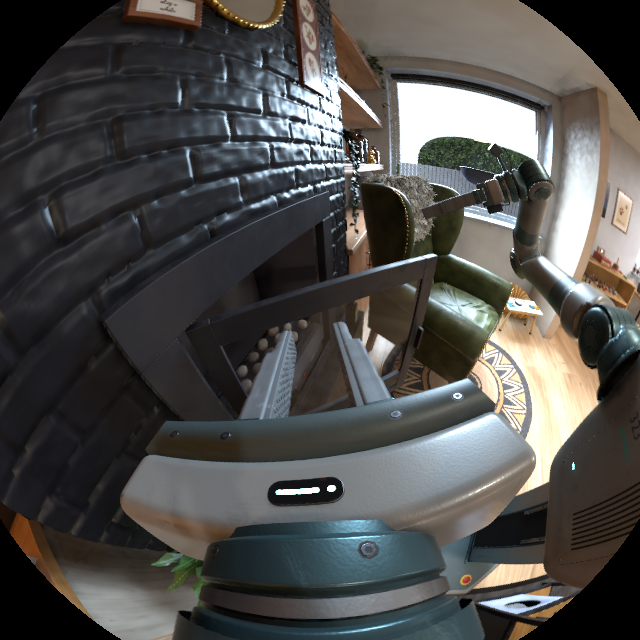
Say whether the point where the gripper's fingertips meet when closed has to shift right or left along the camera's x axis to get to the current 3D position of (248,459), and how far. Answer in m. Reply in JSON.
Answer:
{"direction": "left", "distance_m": 0.016}

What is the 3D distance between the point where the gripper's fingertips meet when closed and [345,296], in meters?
0.185

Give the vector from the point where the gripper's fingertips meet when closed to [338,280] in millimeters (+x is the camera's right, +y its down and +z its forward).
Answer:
(35, -80, 151)

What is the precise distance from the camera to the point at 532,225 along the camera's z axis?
0.333 metres

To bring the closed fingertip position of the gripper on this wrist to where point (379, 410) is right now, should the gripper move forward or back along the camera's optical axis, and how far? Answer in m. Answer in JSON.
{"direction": "back", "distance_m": 0.137}

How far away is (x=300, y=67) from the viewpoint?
32.4cm

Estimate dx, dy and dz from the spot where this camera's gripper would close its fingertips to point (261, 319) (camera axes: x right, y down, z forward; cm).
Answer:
(-8.2, -1.8, 12.3)

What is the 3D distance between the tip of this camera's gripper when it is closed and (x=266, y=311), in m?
0.143

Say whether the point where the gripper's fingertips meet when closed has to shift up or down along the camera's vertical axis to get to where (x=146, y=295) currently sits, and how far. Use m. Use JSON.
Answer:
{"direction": "up", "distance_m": 0.045}

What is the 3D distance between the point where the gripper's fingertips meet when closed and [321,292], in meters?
0.155

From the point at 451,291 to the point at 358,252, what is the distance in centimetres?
64.3

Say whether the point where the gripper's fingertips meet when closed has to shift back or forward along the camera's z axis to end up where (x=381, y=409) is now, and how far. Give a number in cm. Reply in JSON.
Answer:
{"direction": "back", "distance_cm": 13.7}

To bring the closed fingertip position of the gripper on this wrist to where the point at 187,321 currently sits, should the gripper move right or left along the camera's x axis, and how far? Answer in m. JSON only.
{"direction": "left", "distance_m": 0.175}

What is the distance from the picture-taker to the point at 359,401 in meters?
0.094

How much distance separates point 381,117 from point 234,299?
2.109 m

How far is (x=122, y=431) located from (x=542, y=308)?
2.864 metres

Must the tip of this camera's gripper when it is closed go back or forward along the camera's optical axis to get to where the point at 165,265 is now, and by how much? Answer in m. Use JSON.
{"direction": "forward", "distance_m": 0.041}

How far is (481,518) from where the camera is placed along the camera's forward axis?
3.6 centimetres

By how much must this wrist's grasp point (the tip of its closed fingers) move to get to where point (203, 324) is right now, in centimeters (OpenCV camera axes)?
(-16.0, -1.1, 8.6)

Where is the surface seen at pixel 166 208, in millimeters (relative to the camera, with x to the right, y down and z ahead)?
(-202, -147, 226)
